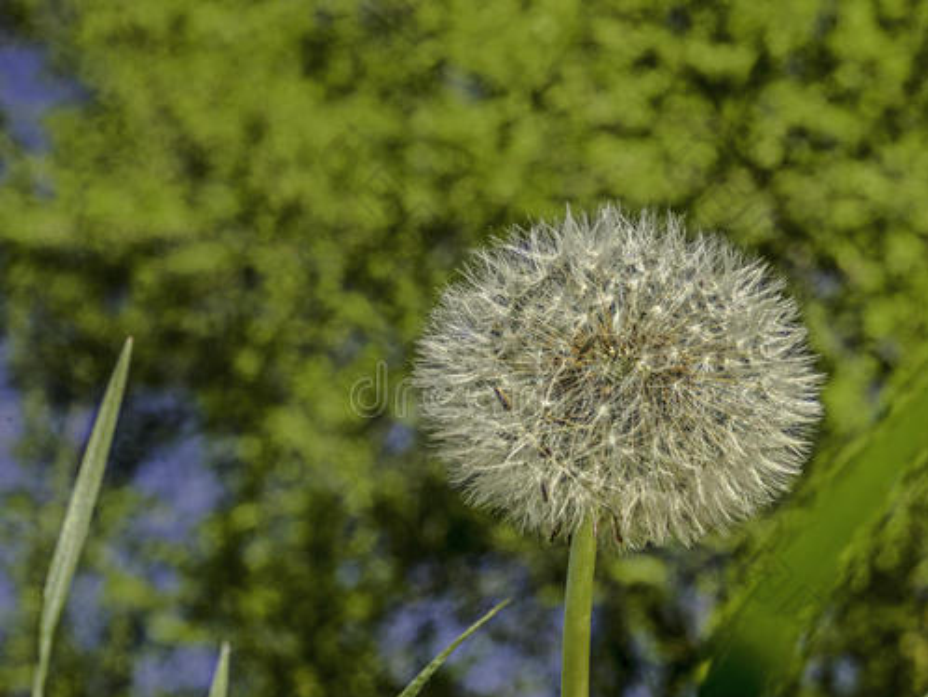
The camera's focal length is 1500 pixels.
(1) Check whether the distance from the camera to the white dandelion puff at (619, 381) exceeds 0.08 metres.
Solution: yep
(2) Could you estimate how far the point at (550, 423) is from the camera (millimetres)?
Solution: Somewhere near 186 millimetres.
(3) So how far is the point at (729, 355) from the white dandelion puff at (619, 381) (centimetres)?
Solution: Roughly 1.6 centimetres.
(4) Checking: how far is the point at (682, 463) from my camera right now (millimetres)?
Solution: Estimated at 183 millimetres.
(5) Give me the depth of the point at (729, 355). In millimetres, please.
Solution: It's 192 millimetres away.
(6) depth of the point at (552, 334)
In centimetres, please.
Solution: About 19.2 centimetres from the camera.
